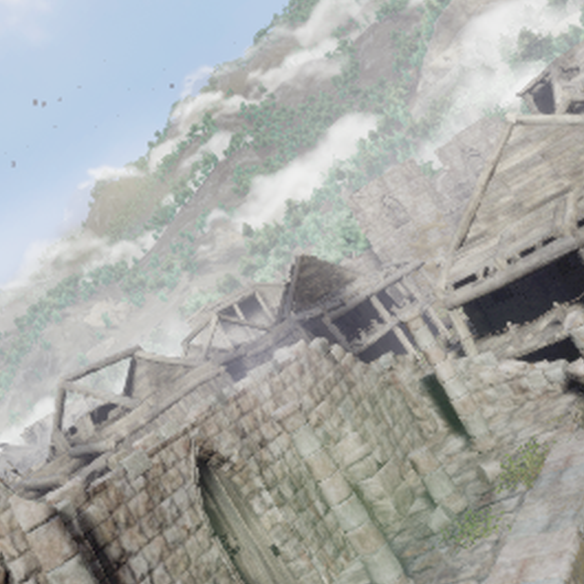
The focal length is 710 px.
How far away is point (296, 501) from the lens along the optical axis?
54.0 ft

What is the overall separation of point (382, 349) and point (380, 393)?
2172 cm

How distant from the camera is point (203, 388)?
1301 inches

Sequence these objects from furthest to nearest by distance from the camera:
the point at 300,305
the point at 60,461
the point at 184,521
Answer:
the point at 300,305, the point at 60,461, the point at 184,521

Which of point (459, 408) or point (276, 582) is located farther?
point (459, 408)

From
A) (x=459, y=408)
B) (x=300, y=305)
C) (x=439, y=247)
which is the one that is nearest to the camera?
(x=459, y=408)

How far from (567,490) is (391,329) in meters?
27.7

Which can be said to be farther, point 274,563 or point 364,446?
point 364,446

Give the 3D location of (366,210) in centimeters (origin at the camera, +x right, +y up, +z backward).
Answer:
(561, 666, -5811)

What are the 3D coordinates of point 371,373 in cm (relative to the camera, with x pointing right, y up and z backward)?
(218, -239, -2175)

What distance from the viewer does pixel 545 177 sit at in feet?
79.5

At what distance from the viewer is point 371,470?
1776cm

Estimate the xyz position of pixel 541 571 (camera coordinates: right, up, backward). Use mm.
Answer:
(3579, -4137, -11407)

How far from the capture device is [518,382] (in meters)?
21.5

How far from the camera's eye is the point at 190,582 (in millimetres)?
13207

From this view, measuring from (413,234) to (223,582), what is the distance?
4555 cm

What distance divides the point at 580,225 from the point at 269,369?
467 inches

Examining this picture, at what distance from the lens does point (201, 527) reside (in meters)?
14.0

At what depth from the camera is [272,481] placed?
1615 cm

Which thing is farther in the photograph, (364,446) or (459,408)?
(459,408)

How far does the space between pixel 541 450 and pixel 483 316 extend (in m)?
8.90

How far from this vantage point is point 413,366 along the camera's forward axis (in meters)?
23.3

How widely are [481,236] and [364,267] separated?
1373 inches
